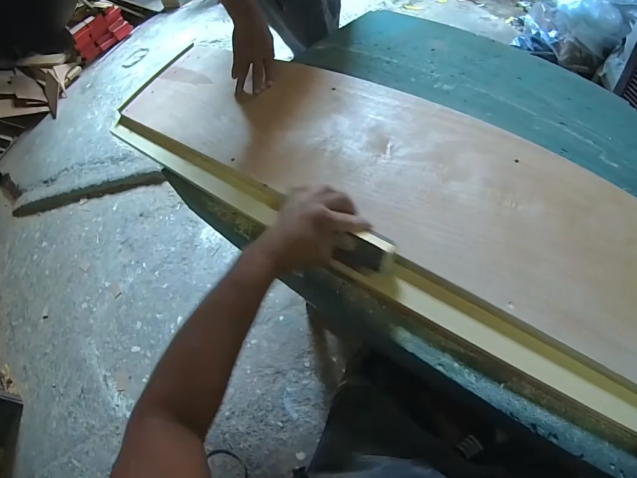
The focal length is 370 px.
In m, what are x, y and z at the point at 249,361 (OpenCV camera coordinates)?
(-0.237, 0.402, 1.173)

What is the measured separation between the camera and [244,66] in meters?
0.729

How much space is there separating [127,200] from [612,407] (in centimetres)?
202.2

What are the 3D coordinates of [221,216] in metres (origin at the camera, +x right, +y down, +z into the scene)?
(-0.175, -0.042, 0.652)

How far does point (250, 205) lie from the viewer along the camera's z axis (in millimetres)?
617

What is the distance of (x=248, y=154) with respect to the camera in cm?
65.5

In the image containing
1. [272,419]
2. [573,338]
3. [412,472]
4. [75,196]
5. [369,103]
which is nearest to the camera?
[573,338]

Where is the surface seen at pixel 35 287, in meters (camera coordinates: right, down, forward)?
(-1.607, 0.231, 1.606)

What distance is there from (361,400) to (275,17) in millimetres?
987

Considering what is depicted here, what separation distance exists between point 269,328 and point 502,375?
0.907 metres

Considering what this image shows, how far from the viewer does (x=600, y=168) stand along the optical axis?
1.759ft

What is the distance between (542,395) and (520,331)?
96mm

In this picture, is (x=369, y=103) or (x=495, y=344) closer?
(x=495, y=344)

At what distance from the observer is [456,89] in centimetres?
71.1

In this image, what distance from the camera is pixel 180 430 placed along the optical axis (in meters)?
0.322

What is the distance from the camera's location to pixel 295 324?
122.4 centimetres

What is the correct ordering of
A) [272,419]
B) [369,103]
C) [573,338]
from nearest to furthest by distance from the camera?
[573,338], [369,103], [272,419]

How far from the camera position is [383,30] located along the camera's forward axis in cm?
89.3

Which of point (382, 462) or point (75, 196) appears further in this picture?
point (75, 196)

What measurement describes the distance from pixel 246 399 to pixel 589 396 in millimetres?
1017

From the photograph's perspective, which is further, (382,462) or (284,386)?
(284,386)

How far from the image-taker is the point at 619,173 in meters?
0.522

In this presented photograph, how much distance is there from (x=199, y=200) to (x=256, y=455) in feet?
2.653
